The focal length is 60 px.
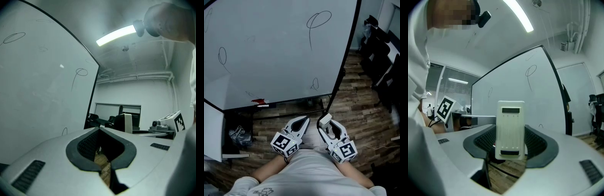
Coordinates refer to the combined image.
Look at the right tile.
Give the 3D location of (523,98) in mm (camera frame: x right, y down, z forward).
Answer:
(127, 4, 418)

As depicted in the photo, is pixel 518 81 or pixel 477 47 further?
pixel 477 47

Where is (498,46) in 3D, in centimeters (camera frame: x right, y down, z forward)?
(-36.2, -208.3, 186.3)

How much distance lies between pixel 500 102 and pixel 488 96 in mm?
588

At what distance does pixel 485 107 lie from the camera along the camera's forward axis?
0.689 m

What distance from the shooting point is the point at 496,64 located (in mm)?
2621

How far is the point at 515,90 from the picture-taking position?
467 mm

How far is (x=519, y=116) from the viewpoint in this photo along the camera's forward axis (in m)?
0.094

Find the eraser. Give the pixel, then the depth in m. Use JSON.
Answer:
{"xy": [510, 128], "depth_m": 0.093}

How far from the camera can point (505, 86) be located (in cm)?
53.4

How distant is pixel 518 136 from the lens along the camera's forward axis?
0.087m

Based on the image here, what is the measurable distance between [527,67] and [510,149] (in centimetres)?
50.2

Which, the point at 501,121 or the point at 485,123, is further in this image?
the point at 485,123

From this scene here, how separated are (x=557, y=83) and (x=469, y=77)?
6.874ft

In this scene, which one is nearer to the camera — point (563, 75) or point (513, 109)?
point (513, 109)

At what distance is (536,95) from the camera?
14.22 inches

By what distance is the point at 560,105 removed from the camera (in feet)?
0.862

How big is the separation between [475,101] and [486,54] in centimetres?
241.9
